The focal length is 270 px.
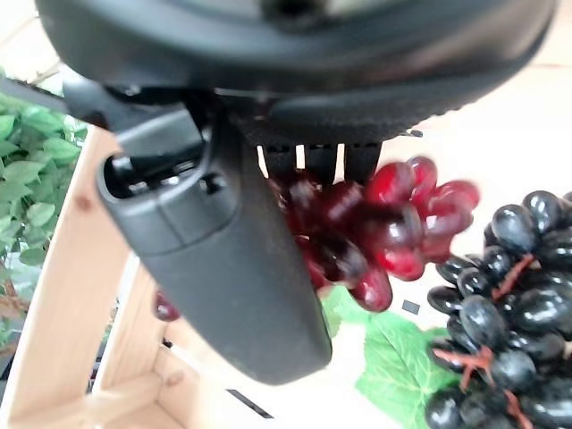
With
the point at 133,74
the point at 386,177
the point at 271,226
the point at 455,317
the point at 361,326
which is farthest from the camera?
the point at 361,326

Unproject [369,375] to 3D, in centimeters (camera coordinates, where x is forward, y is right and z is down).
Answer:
(19.0, 6.1, 11.0)

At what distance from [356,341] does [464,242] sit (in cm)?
10.6

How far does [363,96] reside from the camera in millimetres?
52

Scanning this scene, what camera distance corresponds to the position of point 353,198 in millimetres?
103

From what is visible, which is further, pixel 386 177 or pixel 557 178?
pixel 557 178

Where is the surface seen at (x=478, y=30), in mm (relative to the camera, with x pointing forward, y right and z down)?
(40, 29, -28)

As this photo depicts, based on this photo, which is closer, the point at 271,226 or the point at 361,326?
the point at 271,226

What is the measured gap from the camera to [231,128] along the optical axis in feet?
0.203

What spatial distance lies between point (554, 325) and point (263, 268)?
5.43 inches

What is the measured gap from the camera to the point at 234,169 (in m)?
0.058

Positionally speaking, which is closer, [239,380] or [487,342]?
[487,342]

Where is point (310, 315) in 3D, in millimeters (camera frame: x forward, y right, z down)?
(85, 9, 30)

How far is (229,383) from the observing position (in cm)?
25.2

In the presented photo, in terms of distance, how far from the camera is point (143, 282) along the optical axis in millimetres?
234

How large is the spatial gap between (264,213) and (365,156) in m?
0.061

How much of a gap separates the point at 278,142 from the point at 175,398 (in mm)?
287

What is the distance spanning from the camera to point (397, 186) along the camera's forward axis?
10.1 centimetres

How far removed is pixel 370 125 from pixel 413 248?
1.96 inches

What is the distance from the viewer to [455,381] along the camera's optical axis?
14.4cm

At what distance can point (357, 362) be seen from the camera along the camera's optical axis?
0.204 meters

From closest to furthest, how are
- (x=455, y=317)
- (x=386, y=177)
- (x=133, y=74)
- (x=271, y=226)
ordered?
1. (x=133, y=74)
2. (x=271, y=226)
3. (x=386, y=177)
4. (x=455, y=317)

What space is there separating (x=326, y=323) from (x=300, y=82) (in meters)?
0.081
